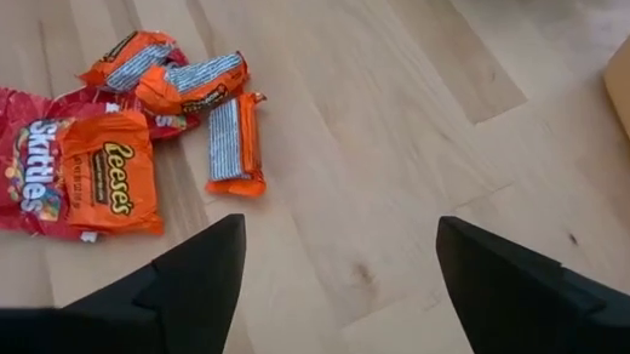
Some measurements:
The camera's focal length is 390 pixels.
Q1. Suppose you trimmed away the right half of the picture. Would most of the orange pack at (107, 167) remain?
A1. yes

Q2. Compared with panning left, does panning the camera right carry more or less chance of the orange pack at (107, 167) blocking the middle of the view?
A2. less

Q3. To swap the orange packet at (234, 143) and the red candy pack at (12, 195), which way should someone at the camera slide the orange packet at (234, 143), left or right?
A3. left

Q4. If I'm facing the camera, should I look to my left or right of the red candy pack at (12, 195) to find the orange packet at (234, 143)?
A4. left

